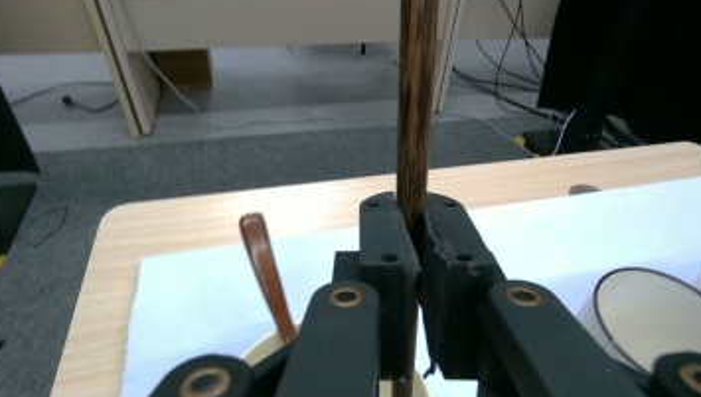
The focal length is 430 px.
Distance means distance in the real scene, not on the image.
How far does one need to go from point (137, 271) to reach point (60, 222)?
112.5 centimetres

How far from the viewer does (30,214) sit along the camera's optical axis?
4.381ft

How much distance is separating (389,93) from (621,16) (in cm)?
97.0

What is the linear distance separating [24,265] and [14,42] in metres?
0.710

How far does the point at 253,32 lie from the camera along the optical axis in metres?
1.499

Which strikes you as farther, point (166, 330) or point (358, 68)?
point (358, 68)

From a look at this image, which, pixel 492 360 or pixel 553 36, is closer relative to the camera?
pixel 492 360

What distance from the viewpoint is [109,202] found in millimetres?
1386

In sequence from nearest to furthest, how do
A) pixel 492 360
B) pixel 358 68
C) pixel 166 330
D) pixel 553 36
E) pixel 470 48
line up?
pixel 492 360 → pixel 166 330 → pixel 553 36 → pixel 358 68 → pixel 470 48

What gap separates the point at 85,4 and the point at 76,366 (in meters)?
1.348

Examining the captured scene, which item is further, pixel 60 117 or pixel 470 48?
pixel 470 48

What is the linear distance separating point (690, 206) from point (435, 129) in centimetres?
135.5

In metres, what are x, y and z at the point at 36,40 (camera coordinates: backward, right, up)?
(-1.380, -0.980, 0.495)

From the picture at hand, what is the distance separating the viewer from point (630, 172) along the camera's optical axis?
0.546 metres

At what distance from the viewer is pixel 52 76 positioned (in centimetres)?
197.2

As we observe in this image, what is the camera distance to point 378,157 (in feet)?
5.355

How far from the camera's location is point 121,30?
1.407 m

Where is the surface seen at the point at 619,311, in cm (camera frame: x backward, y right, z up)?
(-29.0, 18.9, -7.9)

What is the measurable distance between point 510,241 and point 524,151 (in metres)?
1.412

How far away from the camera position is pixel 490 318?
7.0cm

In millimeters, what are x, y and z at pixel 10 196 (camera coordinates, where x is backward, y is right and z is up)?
(-1361, -1043, 6)

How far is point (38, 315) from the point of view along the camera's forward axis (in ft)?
3.553

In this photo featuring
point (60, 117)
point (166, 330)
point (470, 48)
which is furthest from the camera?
point (470, 48)
